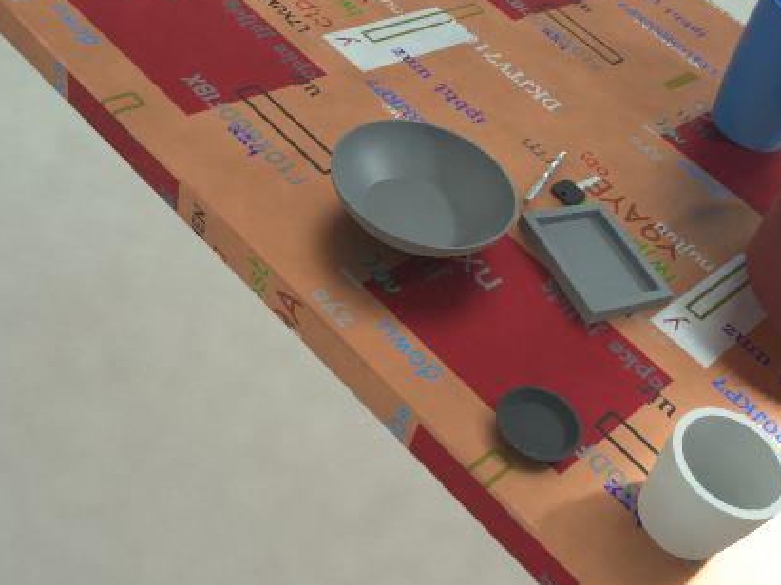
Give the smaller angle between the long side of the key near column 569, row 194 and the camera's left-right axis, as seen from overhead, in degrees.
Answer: roughly 40 degrees
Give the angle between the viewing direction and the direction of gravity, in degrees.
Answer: roughly 46 degrees
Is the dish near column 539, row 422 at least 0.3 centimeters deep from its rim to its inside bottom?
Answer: yes
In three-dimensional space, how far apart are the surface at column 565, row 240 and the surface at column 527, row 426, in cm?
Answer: roughly 16.5 centimeters
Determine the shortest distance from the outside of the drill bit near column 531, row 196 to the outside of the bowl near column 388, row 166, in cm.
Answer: roughly 3.7 centimeters
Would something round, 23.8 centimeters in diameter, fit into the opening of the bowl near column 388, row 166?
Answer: no
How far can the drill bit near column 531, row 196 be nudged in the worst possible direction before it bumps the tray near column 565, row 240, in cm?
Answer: roughly 1.4 centimeters
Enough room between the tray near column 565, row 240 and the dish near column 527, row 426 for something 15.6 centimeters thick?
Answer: no
